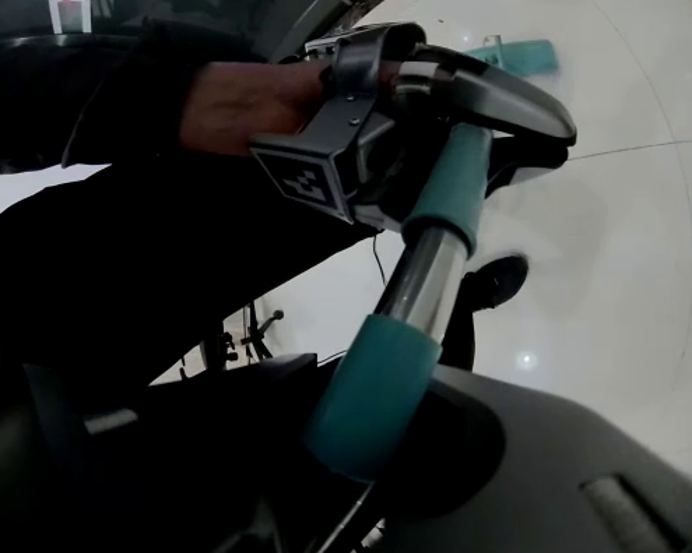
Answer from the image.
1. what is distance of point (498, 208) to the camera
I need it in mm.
440
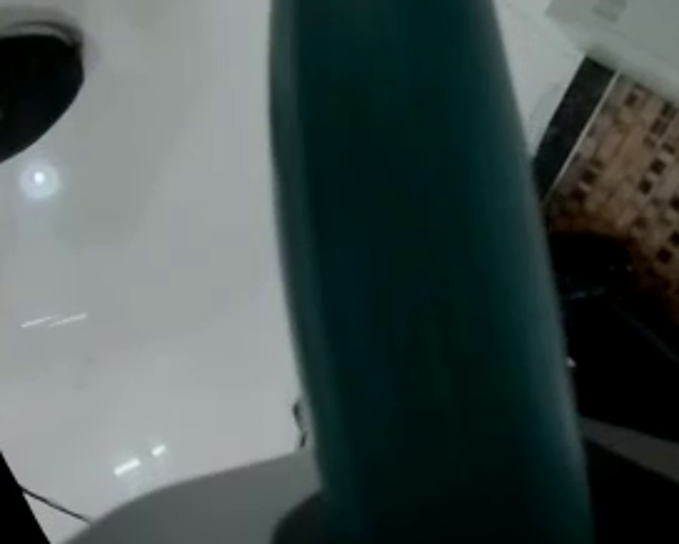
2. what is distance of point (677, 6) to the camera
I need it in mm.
406
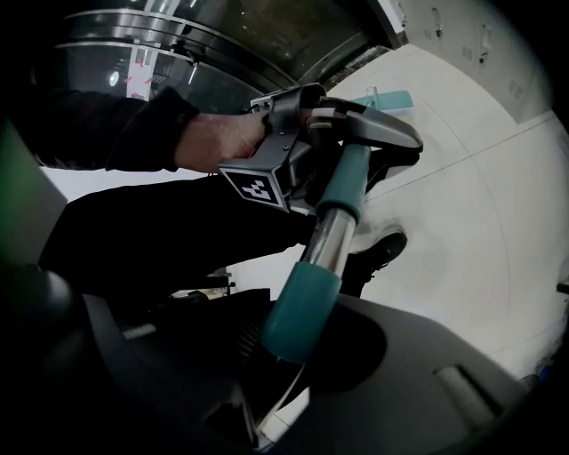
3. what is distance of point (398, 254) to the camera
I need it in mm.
405
